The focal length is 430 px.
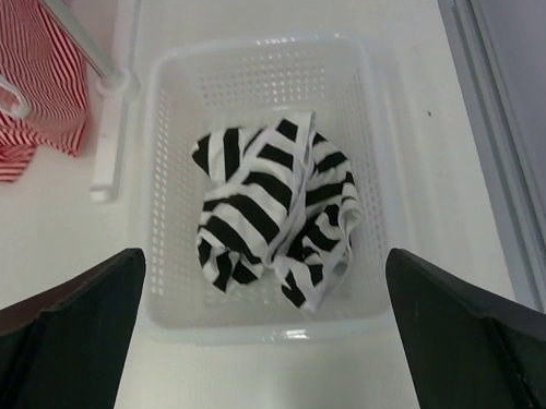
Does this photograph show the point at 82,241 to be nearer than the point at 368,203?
No

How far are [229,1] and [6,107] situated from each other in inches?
15.64

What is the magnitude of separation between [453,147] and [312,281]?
0.28 m

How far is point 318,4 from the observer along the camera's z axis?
0.65 metres

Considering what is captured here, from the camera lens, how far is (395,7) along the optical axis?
638 millimetres

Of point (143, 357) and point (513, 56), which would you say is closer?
point (143, 357)

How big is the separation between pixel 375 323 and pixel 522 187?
0.986ft

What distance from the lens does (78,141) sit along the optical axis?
1.894ft

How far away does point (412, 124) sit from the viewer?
56.8cm

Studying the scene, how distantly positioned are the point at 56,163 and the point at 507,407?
0.64 metres

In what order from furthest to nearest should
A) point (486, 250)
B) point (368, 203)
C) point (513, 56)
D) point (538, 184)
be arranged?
point (513, 56)
point (538, 184)
point (486, 250)
point (368, 203)

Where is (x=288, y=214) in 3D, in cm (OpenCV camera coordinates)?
(1.7, 1.1, 46.3)

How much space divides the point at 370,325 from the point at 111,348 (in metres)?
0.32

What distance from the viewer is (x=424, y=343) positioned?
115mm

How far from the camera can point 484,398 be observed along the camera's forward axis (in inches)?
3.32

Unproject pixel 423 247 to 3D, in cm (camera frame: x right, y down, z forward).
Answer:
(17.9, 5.1, 51.2)

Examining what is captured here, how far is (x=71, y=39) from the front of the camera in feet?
1.71

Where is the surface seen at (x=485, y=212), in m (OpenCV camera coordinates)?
(0.259, 0.009, 0.521)

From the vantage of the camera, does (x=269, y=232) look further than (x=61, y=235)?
No

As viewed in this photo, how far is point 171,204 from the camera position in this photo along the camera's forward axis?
50.3cm

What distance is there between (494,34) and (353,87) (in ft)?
0.90

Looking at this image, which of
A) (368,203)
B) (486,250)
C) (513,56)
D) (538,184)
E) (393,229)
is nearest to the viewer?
(393,229)

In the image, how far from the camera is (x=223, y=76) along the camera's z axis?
0.55 meters
